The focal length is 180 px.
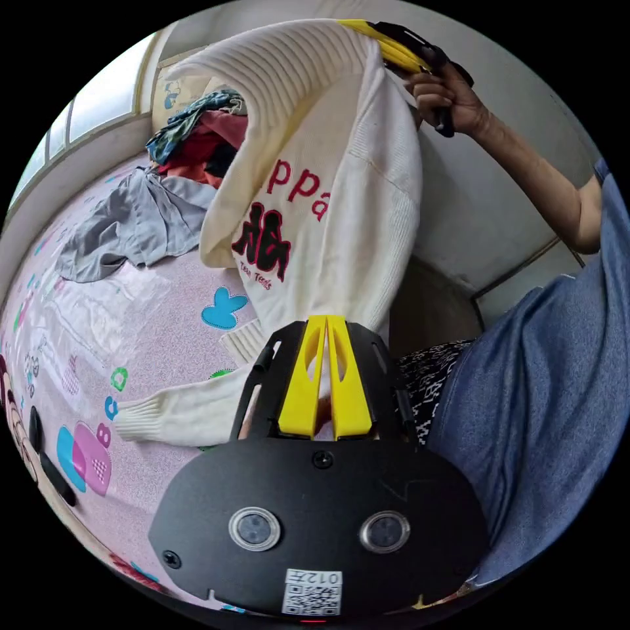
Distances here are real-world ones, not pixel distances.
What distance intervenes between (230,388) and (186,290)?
0.23 meters

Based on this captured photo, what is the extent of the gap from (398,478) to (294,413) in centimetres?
4.4

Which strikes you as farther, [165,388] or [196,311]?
[196,311]

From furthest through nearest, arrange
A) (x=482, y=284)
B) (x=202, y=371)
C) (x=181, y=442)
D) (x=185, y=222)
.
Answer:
(x=482, y=284) > (x=185, y=222) > (x=202, y=371) > (x=181, y=442)

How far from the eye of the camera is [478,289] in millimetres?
1897

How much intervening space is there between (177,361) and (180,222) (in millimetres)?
396

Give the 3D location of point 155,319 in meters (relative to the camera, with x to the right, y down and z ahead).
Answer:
(-0.304, -0.001, 0.266)

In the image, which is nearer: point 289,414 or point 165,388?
point 289,414

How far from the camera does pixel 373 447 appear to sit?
0.05m

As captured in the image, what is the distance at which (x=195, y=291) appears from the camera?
0.32 m

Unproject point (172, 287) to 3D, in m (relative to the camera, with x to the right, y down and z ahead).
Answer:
(-0.315, -0.071, 0.324)

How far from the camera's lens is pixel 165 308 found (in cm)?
28.5

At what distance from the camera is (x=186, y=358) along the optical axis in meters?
0.25

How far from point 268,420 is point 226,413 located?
22.2cm

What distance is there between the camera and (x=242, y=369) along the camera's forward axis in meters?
0.27

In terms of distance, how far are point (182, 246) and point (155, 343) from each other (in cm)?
27.8

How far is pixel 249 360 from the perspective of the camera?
27.9 centimetres

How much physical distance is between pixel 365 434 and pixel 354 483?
0.02 metres

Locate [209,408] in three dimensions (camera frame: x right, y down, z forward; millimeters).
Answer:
(-159, 129, 224)

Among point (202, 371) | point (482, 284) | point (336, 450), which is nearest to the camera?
point (336, 450)

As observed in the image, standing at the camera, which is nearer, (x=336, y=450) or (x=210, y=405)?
(x=336, y=450)

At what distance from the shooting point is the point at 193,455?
0.591 ft

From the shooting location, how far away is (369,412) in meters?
0.07
